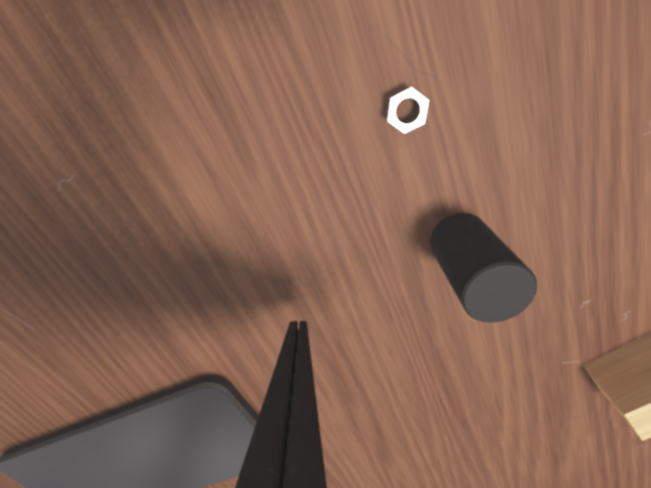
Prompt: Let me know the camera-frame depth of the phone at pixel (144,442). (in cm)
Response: 20.1 cm.

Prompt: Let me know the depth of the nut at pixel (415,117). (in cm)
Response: 12.5 cm.

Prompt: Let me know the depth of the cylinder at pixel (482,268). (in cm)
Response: 11.2 cm.

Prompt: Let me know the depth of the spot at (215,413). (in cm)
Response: 19.0 cm.

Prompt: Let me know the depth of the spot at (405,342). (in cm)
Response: 17.9 cm.

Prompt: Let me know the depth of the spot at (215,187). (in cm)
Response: 14.0 cm.

